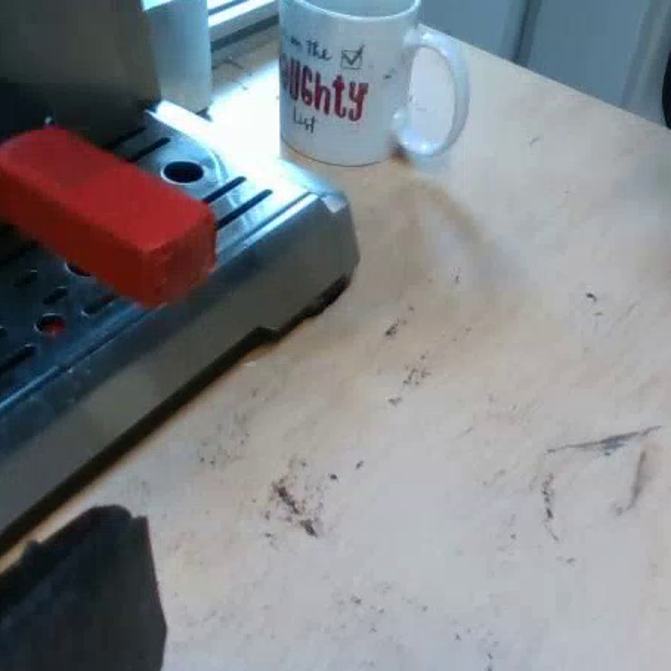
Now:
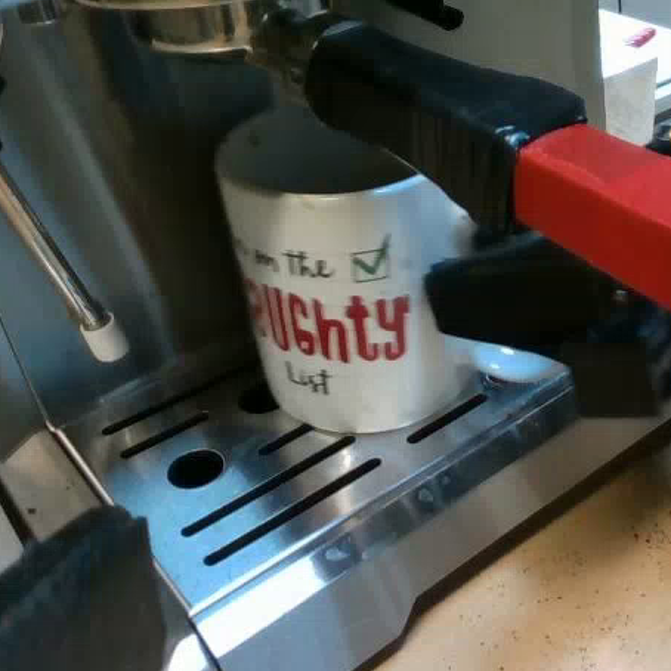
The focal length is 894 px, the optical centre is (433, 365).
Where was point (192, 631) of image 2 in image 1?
out of view
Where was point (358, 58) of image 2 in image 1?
out of view
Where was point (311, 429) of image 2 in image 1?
out of view
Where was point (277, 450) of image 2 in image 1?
out of view
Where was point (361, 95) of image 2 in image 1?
out of view
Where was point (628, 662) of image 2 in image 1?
[192, 573]
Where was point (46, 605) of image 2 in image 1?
on the gripper
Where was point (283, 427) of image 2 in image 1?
out of view
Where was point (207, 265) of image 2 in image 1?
out of view
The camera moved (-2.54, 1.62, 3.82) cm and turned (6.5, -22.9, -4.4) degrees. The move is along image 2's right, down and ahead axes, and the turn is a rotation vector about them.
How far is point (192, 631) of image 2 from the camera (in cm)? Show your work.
Match in image 1: out of view, so can't triangulate
Estimated depth ~ 25.2 cm
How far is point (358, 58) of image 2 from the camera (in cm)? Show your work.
Match in image 1: out of view, so can't triangulate
Estimated depth ~ 20.3 cm
